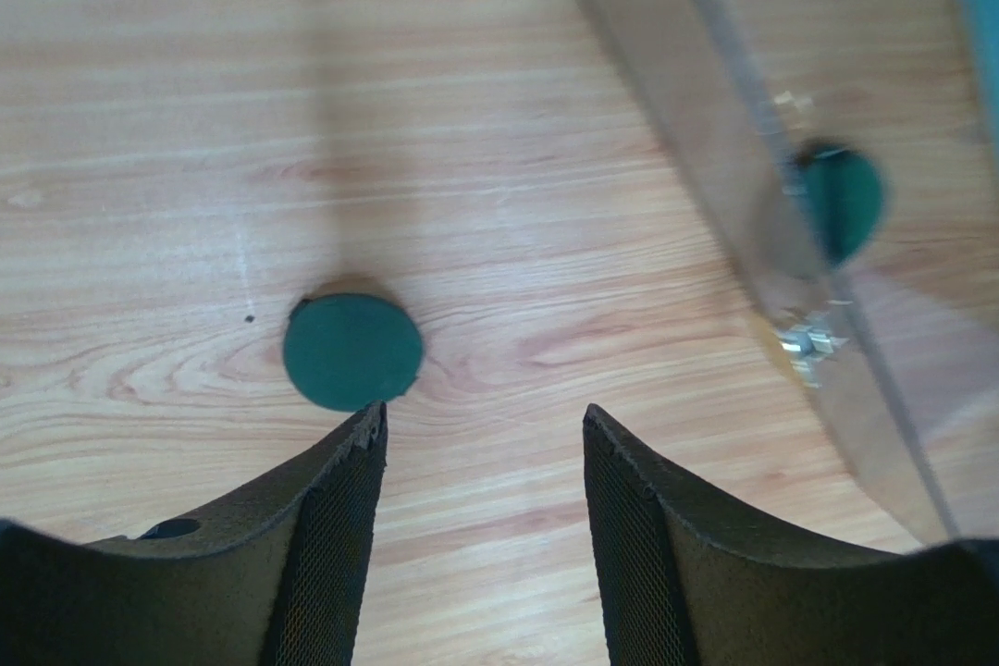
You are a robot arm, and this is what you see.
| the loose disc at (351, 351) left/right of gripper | Left |
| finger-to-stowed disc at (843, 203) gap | 192 mm |
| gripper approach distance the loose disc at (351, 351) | 63 mm |
